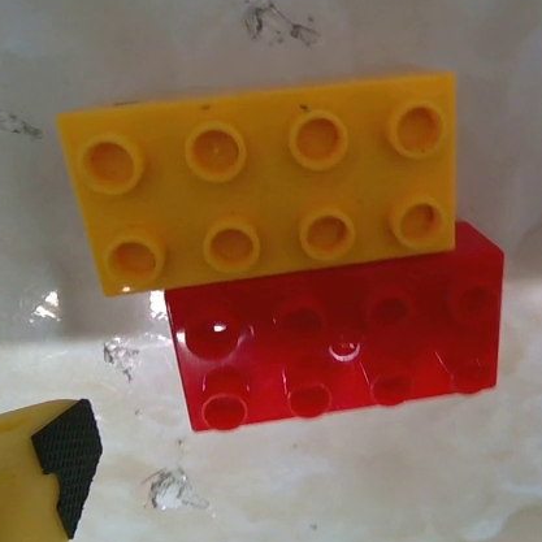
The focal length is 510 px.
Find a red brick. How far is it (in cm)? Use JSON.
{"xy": [341, 342], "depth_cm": 9.8}
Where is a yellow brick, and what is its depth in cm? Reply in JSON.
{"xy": [268, 193], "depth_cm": 8.5}
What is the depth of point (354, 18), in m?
0.095
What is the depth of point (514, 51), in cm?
10.1
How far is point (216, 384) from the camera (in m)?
0.097
